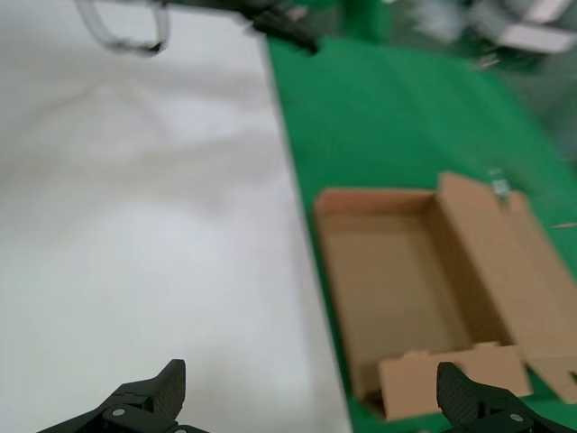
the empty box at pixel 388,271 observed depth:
47.3 cm
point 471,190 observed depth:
55.3 cm
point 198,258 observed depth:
41.3 cm
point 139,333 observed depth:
35.2 cm
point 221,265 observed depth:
41.5 cm
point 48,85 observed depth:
50.4 cm
